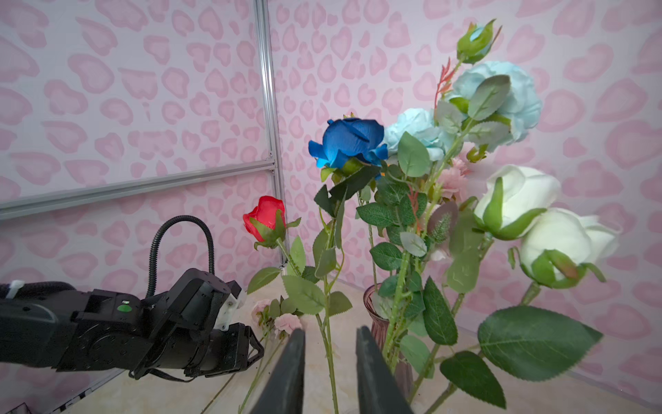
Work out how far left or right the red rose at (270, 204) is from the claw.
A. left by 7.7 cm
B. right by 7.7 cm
A.
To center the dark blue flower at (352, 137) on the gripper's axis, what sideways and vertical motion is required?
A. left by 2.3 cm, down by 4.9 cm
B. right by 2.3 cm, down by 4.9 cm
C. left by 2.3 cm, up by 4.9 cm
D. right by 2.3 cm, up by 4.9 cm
D.
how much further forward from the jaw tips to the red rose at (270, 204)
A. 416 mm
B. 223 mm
B.
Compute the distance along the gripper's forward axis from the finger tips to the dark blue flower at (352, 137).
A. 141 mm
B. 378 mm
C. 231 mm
A.
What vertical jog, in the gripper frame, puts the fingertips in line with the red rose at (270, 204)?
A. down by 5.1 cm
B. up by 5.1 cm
A.
